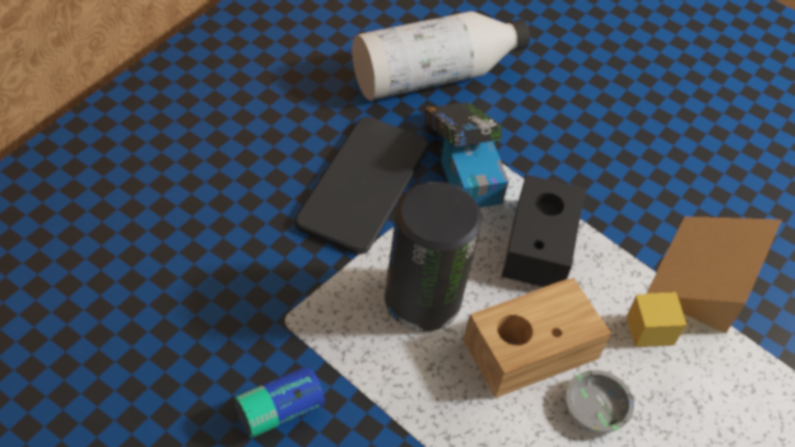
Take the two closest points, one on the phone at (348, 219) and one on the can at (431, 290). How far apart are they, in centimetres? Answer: approx. 3.4 cm
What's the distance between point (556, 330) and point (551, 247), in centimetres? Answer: approx. 8.2 cm
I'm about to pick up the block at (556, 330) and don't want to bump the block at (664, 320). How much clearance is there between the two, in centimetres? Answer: approx. 3.4 cm
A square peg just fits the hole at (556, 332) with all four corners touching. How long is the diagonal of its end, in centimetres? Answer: approx. 0.9 cm
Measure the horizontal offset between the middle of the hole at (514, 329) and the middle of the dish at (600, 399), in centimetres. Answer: approx. 8.3 cm
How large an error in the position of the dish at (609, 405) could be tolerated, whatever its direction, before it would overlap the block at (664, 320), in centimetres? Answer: approx. 4.3 cm
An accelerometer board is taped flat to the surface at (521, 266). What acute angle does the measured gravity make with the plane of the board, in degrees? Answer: approx. 0°
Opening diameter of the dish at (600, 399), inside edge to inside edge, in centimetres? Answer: approx. 4.7 cm
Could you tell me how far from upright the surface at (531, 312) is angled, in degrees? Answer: approx. 89°
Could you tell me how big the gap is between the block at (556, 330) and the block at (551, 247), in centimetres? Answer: approx. 1.2 cm
